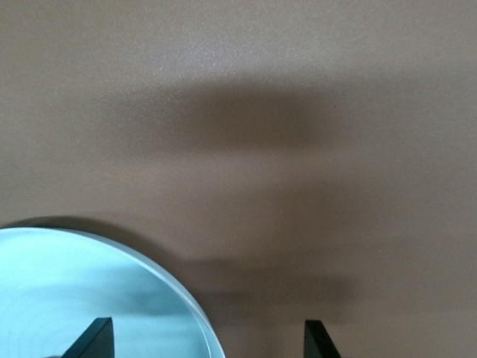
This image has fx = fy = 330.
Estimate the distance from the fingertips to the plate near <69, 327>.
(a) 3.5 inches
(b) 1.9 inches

a

